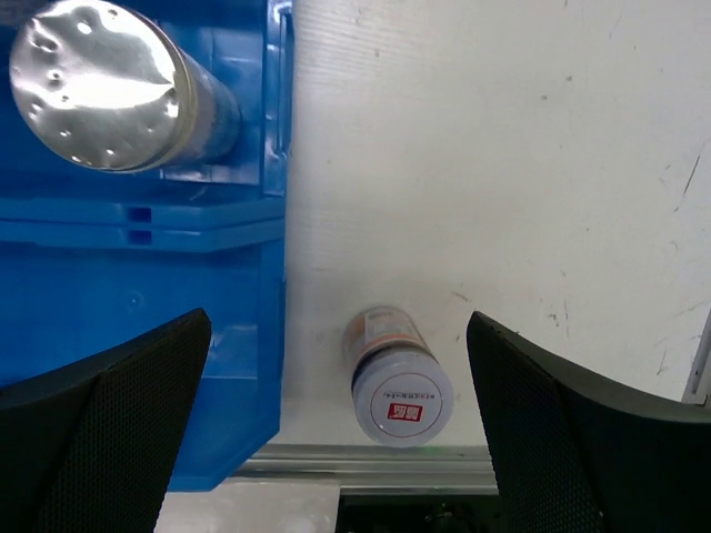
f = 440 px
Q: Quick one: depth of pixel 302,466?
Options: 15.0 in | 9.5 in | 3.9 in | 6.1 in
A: 15.0 in
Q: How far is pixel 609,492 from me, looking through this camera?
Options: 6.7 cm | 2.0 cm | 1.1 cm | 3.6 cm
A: 6.7 cm
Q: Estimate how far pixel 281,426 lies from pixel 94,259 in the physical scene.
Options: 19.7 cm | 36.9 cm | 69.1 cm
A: 19.7 cm
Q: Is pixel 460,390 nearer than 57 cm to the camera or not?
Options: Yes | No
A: Yes
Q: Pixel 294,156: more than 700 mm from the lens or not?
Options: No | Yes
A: No
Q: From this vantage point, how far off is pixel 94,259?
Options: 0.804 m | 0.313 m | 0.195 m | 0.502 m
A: 0.313 m
